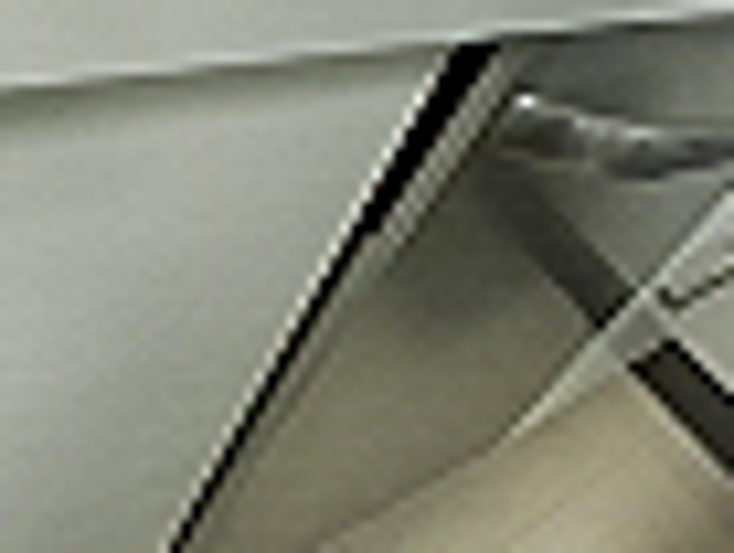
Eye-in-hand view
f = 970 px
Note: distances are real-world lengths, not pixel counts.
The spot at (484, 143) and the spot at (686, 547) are 45.5 inches apart.
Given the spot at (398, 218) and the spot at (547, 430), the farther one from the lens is the spot at (547, 430).
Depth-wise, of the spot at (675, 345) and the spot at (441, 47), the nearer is the spot at (441, 47).
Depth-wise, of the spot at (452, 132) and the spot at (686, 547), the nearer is the spot at (452, 132).
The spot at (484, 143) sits 19.1 inches from the camera.
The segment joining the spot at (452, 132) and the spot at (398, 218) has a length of 2.4 inches.
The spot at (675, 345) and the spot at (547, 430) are 11.1 inches apart.
